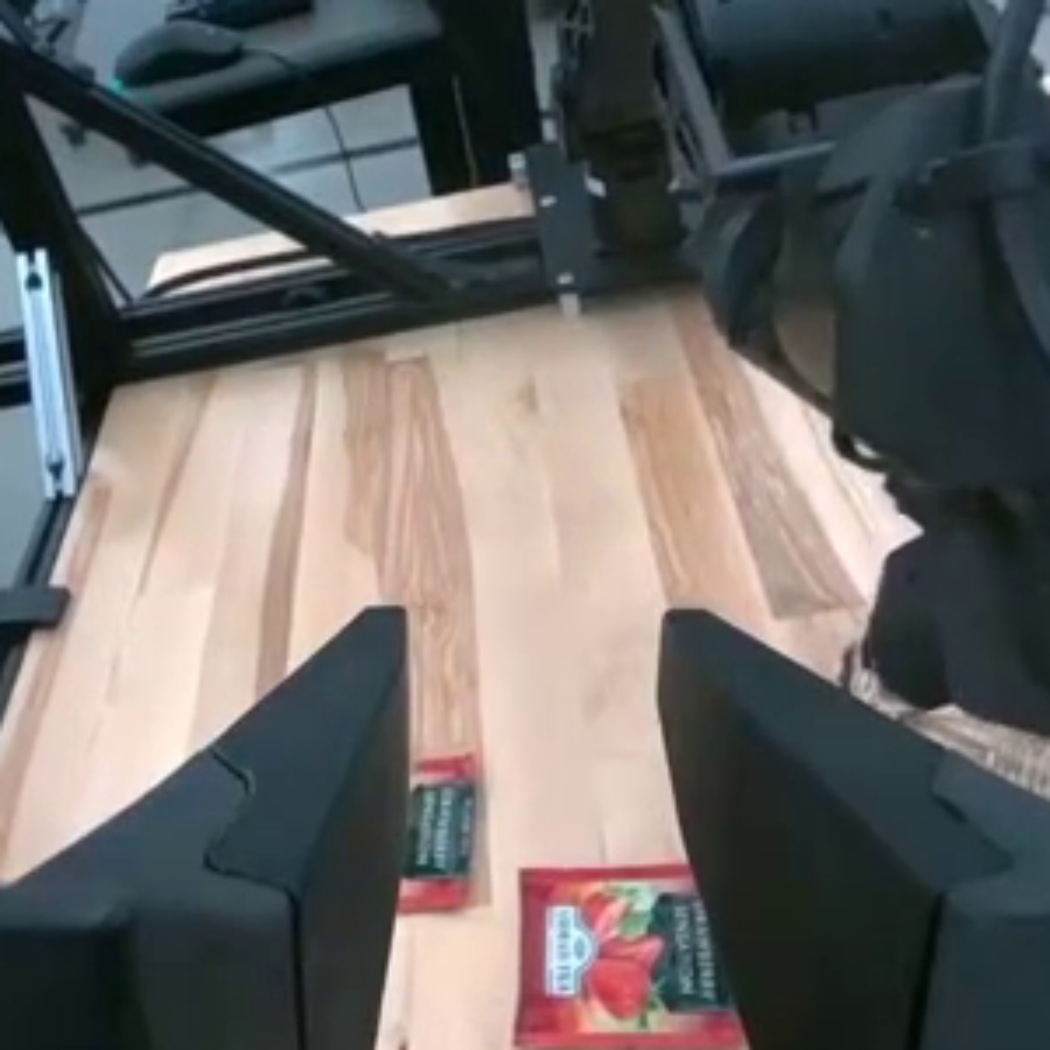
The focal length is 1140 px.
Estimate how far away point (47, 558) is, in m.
0.634
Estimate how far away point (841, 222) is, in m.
0.234
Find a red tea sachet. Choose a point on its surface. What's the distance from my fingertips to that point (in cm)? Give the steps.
Where the fingertips would meet: at (536, 644), depth ~ 10.9 cm
Red tea sachet: at (442, 778), depth ~ 46.1 cm
Forward = object depth - fingertip depth = 46.1 - 10.9 = 35.2 cm
Right of the fingertips ~ -0.4 cm
Down from the fingertips ~ 11.5 cm
Straight-line distance = sqrt(forward**2 + right**2 + down**2) = sqrt(35.2**2 + (-0.4)**2 + 11.5**2) = 37.0 cm
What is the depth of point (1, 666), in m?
0.574
